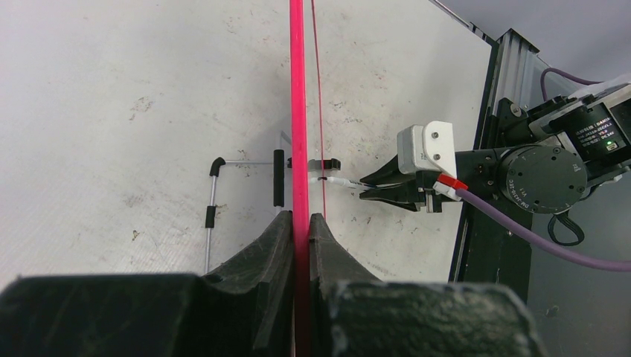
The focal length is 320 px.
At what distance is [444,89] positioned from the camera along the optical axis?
0.605m

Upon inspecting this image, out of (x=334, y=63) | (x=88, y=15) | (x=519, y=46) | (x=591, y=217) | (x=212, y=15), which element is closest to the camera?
(x=88, y=15)

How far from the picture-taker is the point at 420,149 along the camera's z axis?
0.917 feet

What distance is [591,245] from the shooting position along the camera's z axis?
2.078 feet

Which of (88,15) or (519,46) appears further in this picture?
(519,46)

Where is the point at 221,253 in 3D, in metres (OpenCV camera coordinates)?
(-0.109, 0.083, 0.381)

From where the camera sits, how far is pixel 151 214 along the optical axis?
0.365 metres

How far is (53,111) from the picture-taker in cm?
35.6

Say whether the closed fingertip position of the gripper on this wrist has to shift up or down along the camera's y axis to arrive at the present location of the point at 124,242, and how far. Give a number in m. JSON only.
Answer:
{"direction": "down", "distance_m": 0.048}

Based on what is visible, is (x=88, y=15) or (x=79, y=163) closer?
(x=79, y=163)

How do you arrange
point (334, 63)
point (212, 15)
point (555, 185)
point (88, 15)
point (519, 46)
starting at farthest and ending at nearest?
point (519, 46) > point (334, 63) > point (212, 15) > point (88, 15) > point (555, 185)

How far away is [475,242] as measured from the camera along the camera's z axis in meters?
0.529

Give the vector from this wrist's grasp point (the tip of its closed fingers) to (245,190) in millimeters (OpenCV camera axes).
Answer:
(-82, -8, 263)

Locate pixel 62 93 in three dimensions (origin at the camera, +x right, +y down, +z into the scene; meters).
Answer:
(-0.288, -0.103, 0.365)

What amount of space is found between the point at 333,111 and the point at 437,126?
0.770ft

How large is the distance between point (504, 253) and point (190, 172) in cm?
51.6

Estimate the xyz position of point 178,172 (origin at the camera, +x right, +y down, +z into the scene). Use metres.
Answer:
(-0.164, -0.013, 0.388)

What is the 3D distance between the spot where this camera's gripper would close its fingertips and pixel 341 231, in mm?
304

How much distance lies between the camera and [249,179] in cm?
41.8

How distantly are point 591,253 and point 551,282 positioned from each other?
14.0cm

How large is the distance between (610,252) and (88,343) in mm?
889

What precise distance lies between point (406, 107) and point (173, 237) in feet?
1.377

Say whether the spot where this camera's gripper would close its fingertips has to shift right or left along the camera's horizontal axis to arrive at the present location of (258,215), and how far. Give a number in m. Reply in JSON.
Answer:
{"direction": "left", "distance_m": 0.065}

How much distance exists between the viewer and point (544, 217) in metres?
0.604

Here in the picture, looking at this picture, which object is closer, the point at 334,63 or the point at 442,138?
the point at 442,138

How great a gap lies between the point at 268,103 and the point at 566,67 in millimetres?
760

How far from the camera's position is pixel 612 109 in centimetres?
29.5
